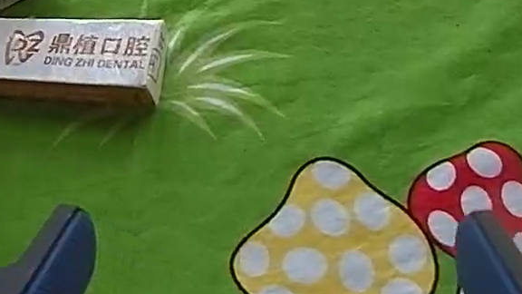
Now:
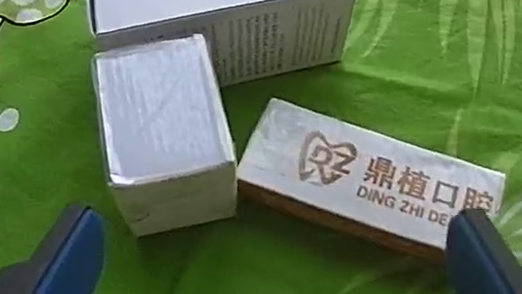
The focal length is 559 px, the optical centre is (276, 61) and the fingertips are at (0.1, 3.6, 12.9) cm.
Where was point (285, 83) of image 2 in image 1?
[16, 8]
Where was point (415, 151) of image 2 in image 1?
[93, 22]
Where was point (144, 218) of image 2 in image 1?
out of view
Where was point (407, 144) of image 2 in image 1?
[89, 20]
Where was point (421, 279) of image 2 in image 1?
[119, 120]
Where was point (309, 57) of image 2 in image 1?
out of view
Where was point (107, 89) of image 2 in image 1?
out of view
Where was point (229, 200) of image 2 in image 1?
out of view
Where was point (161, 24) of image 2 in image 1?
out of view
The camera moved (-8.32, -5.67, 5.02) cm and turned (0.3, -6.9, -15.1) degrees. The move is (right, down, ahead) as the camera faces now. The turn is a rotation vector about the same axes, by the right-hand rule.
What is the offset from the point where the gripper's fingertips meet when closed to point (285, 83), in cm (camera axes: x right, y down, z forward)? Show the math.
Same point in image 1: (16, 8)
Lens distortion: too large to triangulate
Depth by eye ≈ 19.8 cm
Right of the camera = (x - centre x) * depth / focal length = (285 - 276) * 19.8 / 559 = 0.3 cm
Down from the camera = (y - centre y) * depth / focal length = (83 - 61) * 19.8 / 559 = 0.8 cm
From the fingertips = (right, down, depth) - fingertips = (0.3, 0.8, 19.8) - (0.1, 3.6, 12.9) = (0.2, -2.8, 6.9) cm
Would the fingertips close on that exact spot? no
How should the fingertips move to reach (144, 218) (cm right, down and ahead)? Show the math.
Same point in image 1: out of view, so can't triangulate
Depth by eye ≈ 14.9 cm
Right of the camera ≈ -3.7 cm
Down from the camera ≈ 4.4 cm
From the fingertips = (right, down, depth) - fingertips = (-3.7, 4.4, 14.9) - (0.1, 3.6, 12.9) = (-3.8, 0.8, 2.0) cm
Would the fingertips close on that exact spot? no
